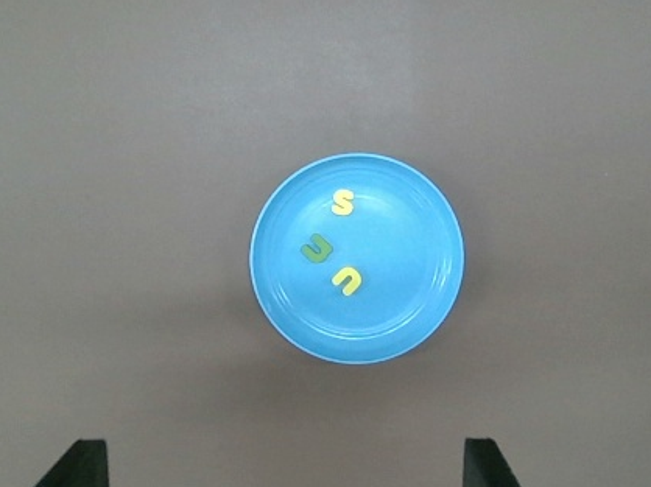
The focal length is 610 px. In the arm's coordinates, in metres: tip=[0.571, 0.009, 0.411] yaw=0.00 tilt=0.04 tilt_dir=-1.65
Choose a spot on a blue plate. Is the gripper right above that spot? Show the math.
Blue plate: at (407, 294)
Spot straight below the gripper: (316, 235)
Offset right in the picture ≈ 0.086 m
Offset up in the picture ≈ -0.059 m
Picture right, in the arm's axes = (cos(yaw), sin(yaw)) = (cos(0.00), sin(0.00)) = (1.000, 0.000)
Picture up, in the arm's axes = (-sin(yaw), cos(yaw)) = (0.000, 1.000)
Move = offset right * picture right + offset up * picture up = 0.086 * (1.000, 0.000) + (-0.059) * (0.000, 1.000) = (0.086, -0.059) m
Target = tip + move = (0.571, 0.009) + (0.086, -0.059) = (0.657, -0.050) m
Length of the move = sqrt(0.086^2 + (-0.059)^2) = 0.104 m
Lined up (within 0.02 m)? 0.104 >= 0.02, so no
